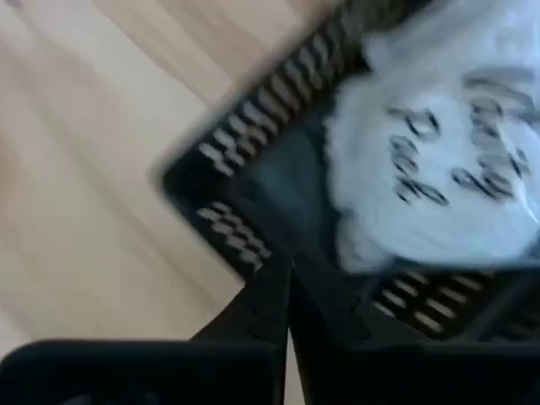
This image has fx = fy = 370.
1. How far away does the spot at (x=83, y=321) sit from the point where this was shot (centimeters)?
17 centimeters
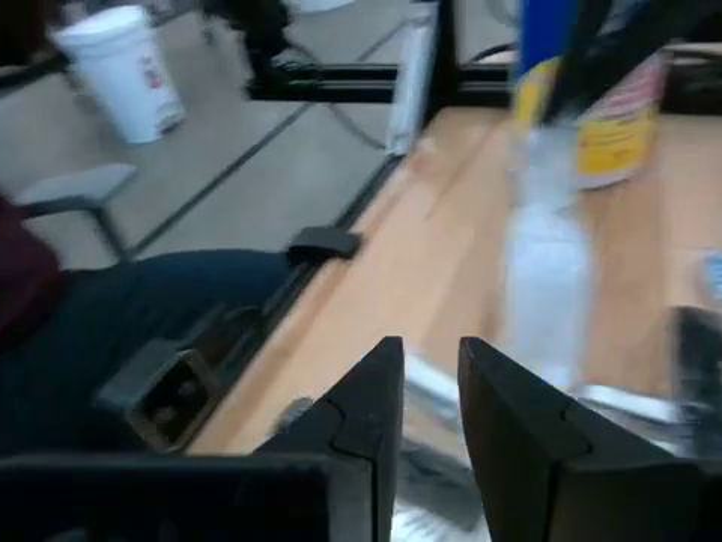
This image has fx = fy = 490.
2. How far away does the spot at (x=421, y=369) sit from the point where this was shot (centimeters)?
28 centimeters
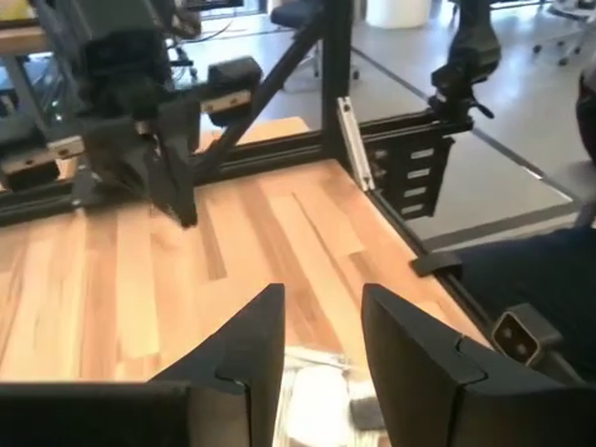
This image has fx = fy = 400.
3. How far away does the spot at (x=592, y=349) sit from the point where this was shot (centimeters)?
57 centimeters
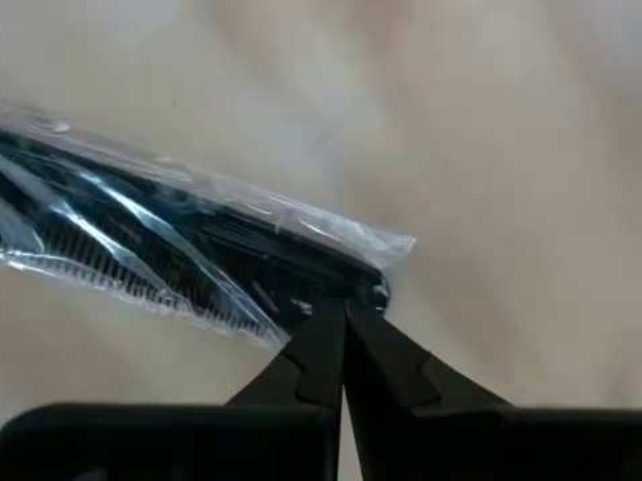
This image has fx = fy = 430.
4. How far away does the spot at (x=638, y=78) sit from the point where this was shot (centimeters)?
11 centimeters
